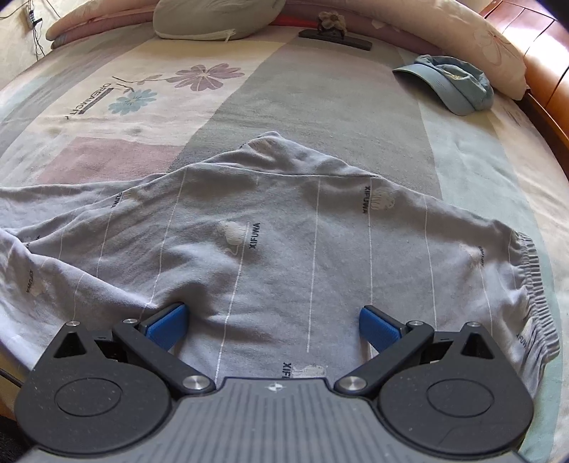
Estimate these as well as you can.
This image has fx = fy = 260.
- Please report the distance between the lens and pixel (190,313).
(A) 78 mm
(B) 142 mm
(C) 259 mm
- (B) 142 mm
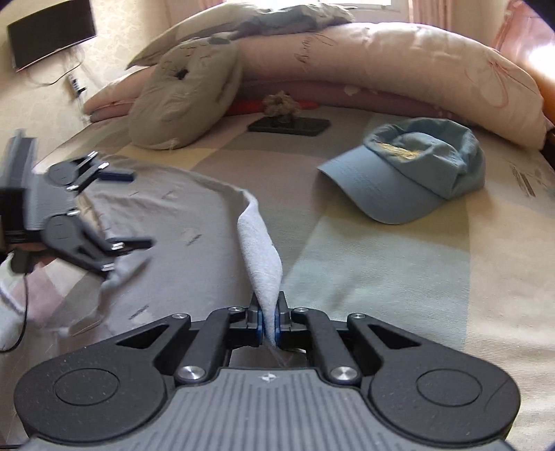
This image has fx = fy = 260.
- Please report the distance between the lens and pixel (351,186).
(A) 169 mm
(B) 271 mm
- (B) 271 mm
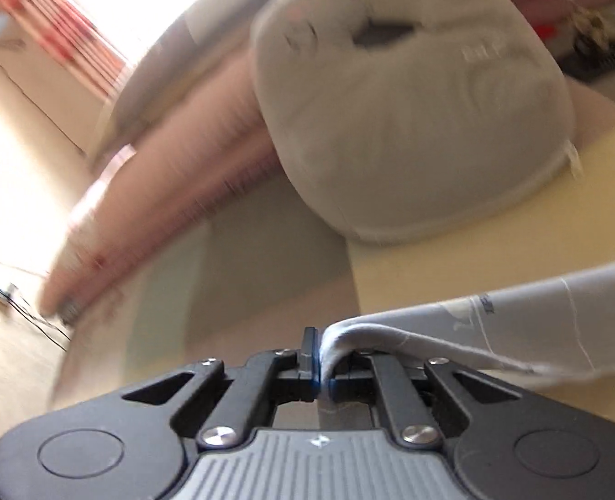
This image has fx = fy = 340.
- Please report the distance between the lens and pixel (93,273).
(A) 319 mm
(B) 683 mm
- (B) 683 mm
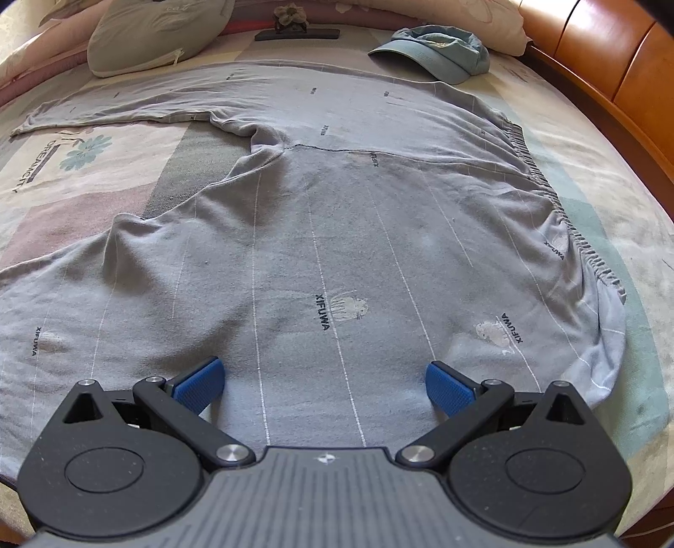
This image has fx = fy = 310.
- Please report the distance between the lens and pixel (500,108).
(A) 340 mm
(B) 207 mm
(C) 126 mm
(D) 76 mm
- (A) 340 mm
